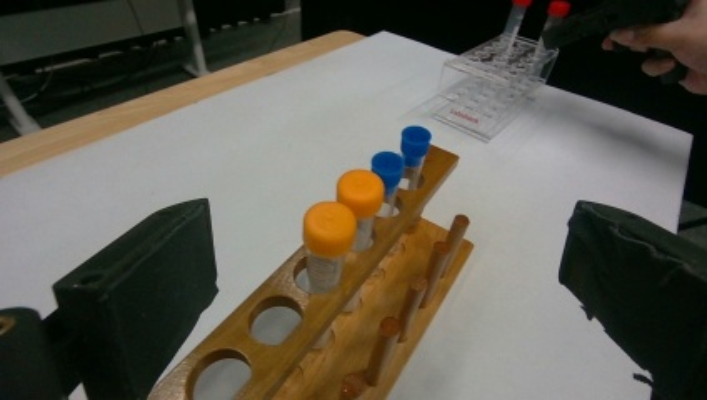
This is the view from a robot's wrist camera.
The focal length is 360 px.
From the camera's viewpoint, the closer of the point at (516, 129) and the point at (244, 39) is the point at (516, 129).
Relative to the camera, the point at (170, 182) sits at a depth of 336 mm.
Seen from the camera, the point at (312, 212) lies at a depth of 142 mm.
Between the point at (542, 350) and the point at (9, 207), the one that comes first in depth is the point at (542, 350).
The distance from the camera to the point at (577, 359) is 236 mm.
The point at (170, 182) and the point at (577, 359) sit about 354 mm from each other.
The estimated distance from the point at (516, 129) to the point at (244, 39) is 2172 mm.
